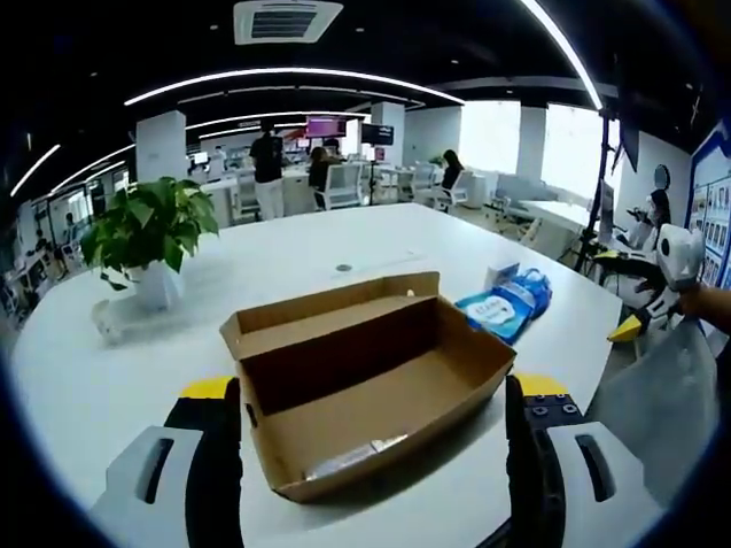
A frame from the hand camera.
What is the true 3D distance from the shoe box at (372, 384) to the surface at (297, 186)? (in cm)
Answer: 302.9 cm
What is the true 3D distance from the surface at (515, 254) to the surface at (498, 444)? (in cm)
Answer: 68.6 cm
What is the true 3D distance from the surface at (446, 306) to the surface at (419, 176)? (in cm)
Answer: 396.4 cm
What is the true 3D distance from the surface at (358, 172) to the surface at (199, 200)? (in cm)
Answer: 257.0 cm
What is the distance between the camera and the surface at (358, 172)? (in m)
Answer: 2.784 m
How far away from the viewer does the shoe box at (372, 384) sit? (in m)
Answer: 0.311 m
